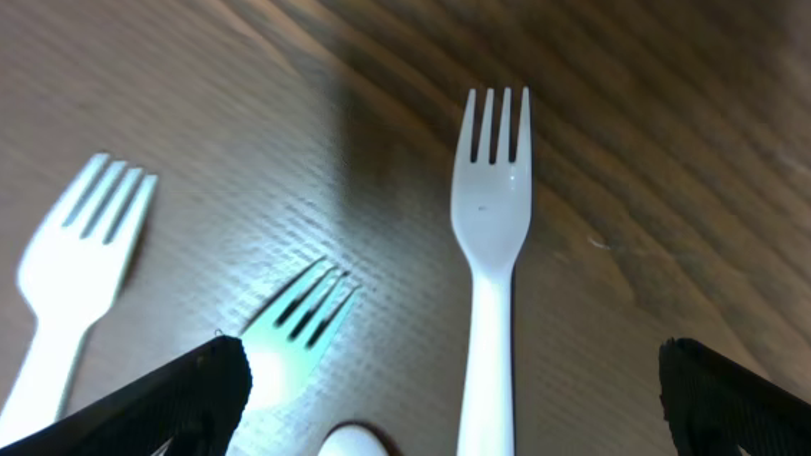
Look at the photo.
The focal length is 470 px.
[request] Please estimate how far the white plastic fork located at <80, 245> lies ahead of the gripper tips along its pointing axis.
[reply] 54 millimetres.
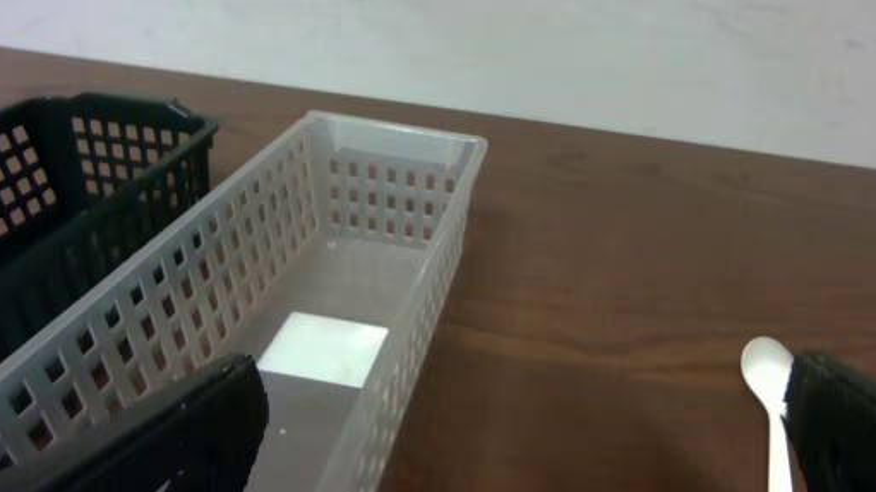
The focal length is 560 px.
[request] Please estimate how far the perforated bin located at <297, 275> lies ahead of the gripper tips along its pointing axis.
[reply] 234 millimetres.
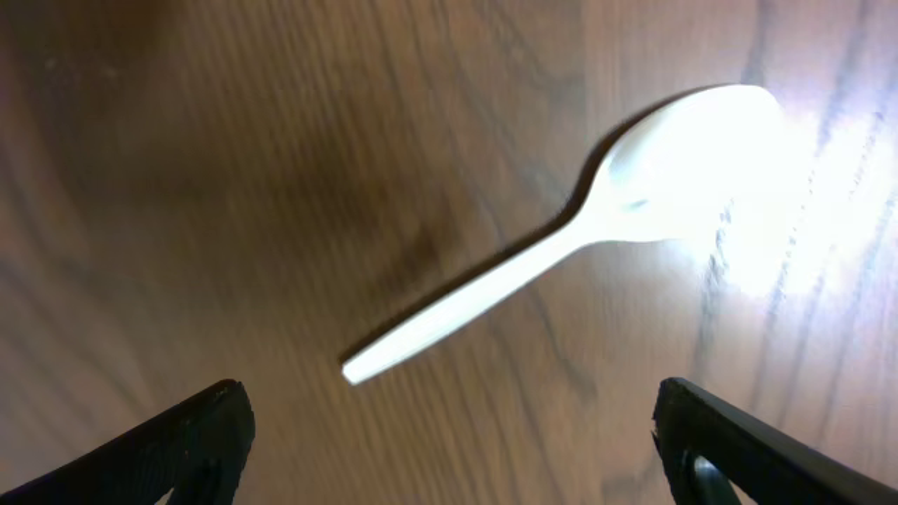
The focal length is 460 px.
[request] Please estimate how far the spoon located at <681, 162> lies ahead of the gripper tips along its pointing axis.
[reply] 67 millimetres.
